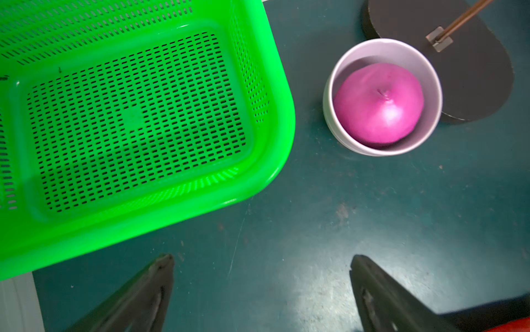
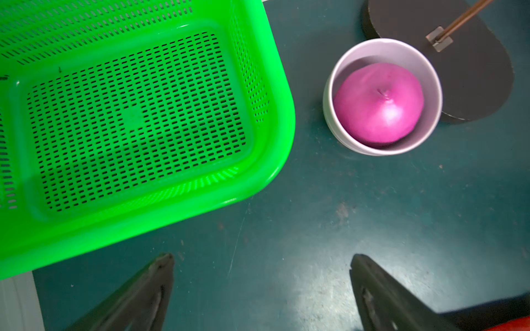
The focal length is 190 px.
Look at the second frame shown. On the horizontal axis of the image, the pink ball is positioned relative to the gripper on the right.
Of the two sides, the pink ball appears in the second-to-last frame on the right.
